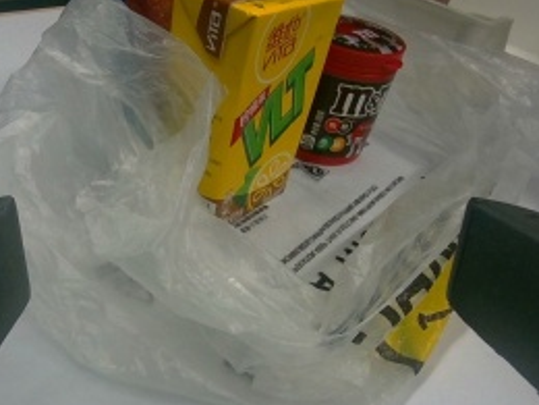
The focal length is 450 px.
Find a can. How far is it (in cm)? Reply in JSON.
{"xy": [347, 90], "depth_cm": 25.3}
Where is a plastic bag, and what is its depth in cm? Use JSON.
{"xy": [110, 219], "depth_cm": 13.6}
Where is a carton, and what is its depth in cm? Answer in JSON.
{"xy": [262, 82], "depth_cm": 18.2}
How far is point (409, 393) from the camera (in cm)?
17.6
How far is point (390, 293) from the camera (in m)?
0.154
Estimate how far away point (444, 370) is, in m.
0.187
